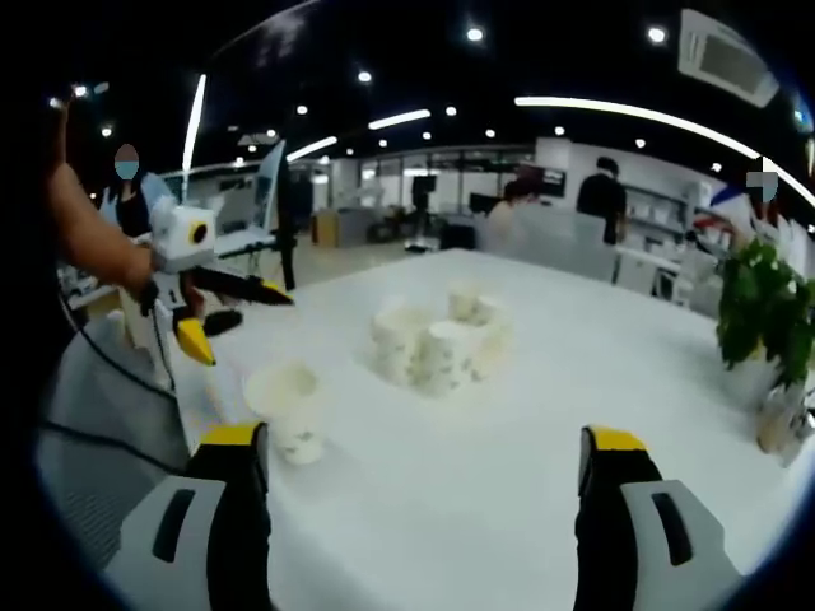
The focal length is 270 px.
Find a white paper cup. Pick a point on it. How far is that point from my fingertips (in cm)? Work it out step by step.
Where the fingertips would meet: pixel (442, 420), depth: about 12.8 cm
White paper cup: pixel (446, 363), depth: about 30.8 cm
Ahead = object depth - fingertip depth = 30.8 - 12.8 = 18.0 cm
Right of the fingertips: about 1.9 cm
Down from the fingertips: about 0.6 cm
Straight-line distance = sqrt(ahead^2 + right^2 + down^2) = sqrt(18.0^2 + 1.9^2 + 0.6^2) = 18.1 cm
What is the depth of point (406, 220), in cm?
547.0
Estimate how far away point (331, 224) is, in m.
4.976
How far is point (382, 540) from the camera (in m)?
0.155
